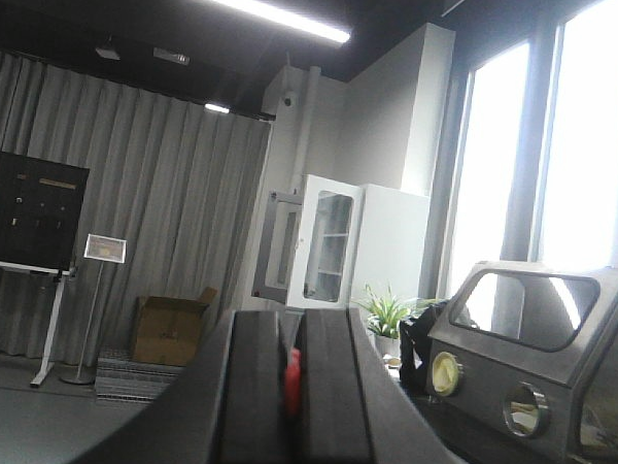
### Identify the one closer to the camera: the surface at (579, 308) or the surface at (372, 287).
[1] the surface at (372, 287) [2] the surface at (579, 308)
[2]

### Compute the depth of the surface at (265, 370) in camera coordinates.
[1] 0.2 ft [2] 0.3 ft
[2]

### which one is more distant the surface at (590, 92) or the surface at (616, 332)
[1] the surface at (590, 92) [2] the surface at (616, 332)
[1]

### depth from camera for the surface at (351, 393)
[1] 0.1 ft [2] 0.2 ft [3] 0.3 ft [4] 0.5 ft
[3]

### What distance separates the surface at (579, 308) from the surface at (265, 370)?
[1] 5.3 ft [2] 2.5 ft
[1]

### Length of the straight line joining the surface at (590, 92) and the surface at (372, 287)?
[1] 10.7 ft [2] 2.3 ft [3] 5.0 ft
[3]

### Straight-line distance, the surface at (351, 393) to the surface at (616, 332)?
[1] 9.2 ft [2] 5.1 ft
[2]

